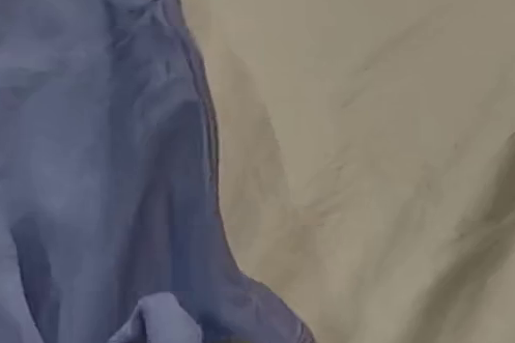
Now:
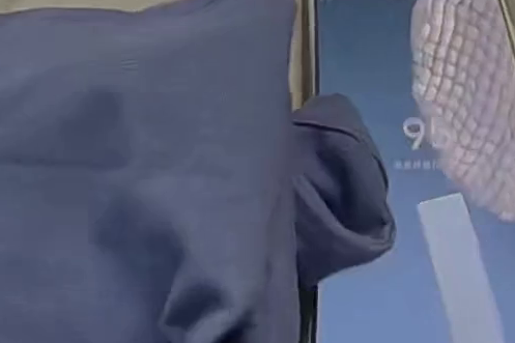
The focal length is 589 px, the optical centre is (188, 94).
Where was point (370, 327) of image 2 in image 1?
out of view
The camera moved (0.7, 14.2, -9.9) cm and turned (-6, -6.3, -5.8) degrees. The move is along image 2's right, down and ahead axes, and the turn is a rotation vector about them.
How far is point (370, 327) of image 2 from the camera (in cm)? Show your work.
Match in image 1: out of view, so can't triangulate
Depth ≈ 14.3 cm
